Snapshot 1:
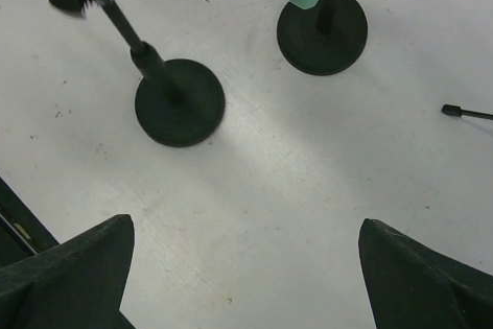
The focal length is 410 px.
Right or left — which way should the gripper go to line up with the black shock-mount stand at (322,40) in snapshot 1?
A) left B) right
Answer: B)
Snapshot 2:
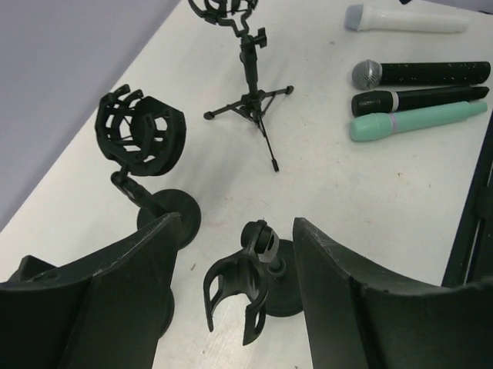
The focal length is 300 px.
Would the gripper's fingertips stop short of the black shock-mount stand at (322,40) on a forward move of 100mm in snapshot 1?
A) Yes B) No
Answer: A)
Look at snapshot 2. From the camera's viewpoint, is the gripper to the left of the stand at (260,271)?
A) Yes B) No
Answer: A)
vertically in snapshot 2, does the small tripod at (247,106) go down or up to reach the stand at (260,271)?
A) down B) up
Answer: A)
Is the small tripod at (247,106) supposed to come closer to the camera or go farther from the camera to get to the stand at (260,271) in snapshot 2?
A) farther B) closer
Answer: B)
